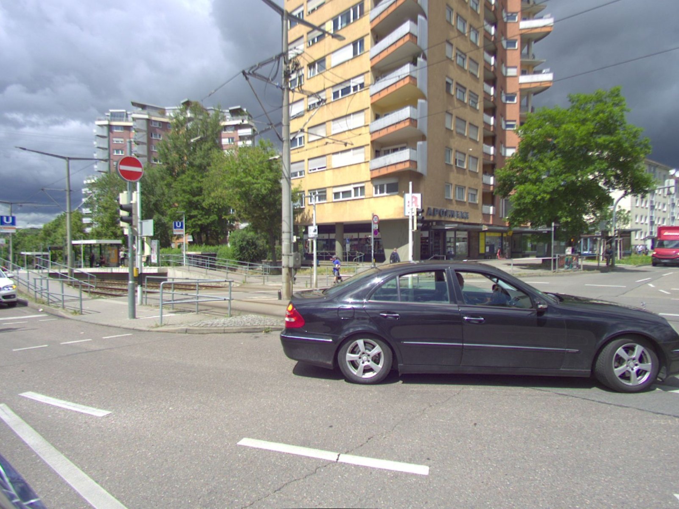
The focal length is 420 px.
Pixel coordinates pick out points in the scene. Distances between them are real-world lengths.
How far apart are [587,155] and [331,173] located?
18.8 meters

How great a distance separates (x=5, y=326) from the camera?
373 inches

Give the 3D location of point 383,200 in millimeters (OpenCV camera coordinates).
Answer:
(3313, -3899, 31753)

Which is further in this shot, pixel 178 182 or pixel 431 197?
pixel 178 182

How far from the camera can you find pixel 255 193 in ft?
108

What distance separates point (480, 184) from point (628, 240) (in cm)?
2041

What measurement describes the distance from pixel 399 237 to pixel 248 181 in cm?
1258

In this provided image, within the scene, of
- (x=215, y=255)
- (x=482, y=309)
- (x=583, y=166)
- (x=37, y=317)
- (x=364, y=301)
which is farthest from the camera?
(x=215, y=255)

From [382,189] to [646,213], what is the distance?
6677cm

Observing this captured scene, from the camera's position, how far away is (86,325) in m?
9.38

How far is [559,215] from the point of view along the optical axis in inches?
999

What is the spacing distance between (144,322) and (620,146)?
85.1 ft

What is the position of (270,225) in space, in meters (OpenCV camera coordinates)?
(-6.00, -2.46, 36.78)

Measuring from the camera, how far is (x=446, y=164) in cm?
3423

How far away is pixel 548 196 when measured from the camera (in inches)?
968

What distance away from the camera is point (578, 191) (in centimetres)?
2609

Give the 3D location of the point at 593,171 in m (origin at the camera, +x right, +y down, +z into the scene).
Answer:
(14.26, -4.53, 23.93)

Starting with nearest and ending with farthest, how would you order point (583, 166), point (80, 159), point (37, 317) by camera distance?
point (37, 317)
point (583, 166)
point (80, 159)

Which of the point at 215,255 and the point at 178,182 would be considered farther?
the point at 178,182

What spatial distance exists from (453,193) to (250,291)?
22.2m

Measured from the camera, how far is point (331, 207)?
118 ft

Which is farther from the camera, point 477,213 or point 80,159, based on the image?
point 477,213

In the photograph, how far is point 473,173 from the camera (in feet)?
125
